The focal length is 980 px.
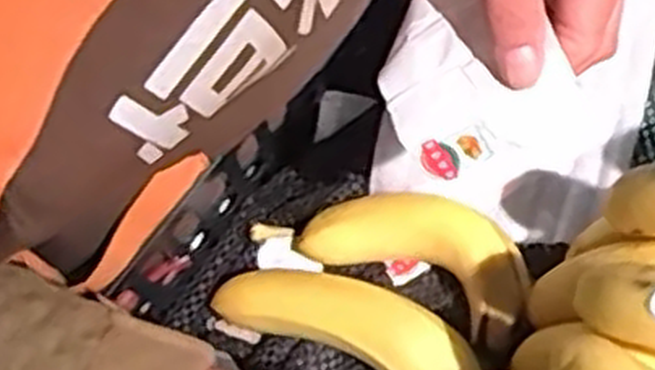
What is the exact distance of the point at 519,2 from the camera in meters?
0.365

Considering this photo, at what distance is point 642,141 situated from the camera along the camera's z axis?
56.4 cm

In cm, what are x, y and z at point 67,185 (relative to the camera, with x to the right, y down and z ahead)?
(-6.7, 0.0, 25.8)

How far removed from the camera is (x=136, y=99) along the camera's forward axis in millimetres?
261

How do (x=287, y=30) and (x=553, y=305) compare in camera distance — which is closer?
(x=287, y=30)

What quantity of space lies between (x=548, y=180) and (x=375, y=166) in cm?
10.2

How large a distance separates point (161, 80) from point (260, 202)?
1.173ft

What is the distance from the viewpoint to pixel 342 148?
0.620 metres

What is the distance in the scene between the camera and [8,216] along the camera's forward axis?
245mm

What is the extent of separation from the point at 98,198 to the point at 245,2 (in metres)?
0.067

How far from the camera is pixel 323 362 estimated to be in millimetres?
576

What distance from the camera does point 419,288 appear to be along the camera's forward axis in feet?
1.869

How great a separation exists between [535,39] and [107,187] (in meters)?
0.181

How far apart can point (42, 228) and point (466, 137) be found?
18.9 cm

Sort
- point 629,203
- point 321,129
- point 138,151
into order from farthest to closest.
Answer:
point 321,129 > point 629,203 > point 138,151

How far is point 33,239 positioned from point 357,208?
1.073 ft

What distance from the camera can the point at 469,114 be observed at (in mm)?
392

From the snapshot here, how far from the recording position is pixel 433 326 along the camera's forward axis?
51.5 centimetres

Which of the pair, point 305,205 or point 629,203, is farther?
point 305,205

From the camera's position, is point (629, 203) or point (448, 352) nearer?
point (629, 203)

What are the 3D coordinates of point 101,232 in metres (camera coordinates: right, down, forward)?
(-0.112, 0.024, 0.493)

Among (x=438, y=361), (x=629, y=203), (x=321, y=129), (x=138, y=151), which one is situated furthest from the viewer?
(x=321, y=129)

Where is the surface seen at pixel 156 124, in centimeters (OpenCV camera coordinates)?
(-4.7, -1.7, 27.1)
